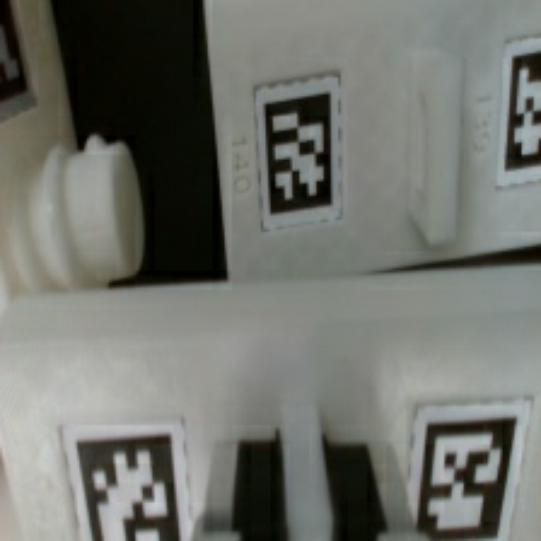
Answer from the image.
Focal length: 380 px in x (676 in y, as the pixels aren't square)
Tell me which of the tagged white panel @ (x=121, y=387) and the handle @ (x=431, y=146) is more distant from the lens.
handle
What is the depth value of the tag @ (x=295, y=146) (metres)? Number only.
0.117
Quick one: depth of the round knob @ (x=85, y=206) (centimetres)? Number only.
9.1
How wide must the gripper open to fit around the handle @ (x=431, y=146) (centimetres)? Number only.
1.5
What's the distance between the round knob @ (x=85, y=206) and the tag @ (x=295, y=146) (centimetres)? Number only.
5.9
